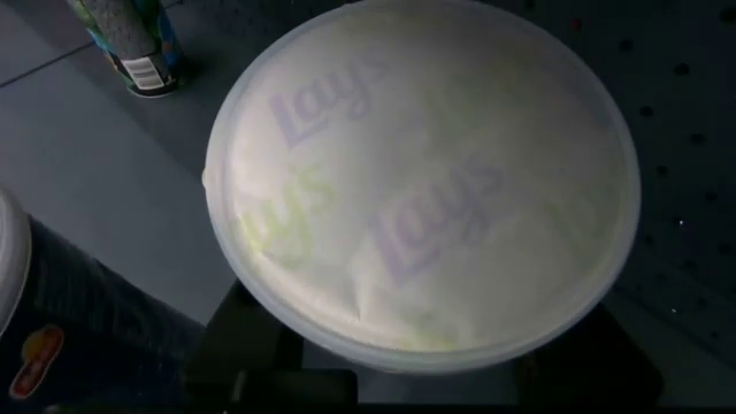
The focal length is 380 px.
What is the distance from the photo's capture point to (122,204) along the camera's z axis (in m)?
0.318

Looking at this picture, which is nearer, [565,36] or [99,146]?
[565,36]

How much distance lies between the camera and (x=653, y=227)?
0.760ft

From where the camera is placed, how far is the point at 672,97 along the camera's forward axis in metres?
0.183

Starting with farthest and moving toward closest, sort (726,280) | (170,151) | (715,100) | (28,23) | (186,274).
(28,23)
(170,151)
(186,274)
(726,280)
(715,100)

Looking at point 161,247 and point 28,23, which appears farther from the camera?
point 28,23

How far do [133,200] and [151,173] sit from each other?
3.0cm

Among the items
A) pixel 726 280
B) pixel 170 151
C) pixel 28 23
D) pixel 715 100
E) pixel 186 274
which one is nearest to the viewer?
pixel 715 100

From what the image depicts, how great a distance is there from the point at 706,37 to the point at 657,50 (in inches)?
0.67

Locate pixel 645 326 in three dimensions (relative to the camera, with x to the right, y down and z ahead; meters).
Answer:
(0.198, 0.082, 0.264)

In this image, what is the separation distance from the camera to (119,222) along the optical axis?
0.307 metres

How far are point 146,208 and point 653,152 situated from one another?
1.174 ft

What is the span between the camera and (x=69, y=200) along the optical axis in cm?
32.0

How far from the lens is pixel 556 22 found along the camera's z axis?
0.198 meters

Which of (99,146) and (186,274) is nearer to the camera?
(186,274)

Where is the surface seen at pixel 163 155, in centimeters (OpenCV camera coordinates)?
(-18.3, -4.9, 34.5)

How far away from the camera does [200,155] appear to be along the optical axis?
345 mm

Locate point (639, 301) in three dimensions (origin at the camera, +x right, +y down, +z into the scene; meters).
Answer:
(0.198, 0.066, 0.270)

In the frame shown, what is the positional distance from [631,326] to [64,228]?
43.6 cm

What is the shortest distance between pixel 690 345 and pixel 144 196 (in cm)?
42.9

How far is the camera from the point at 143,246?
0.968 ft

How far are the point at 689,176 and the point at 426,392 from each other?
192 millimetres

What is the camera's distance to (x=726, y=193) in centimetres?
19.4
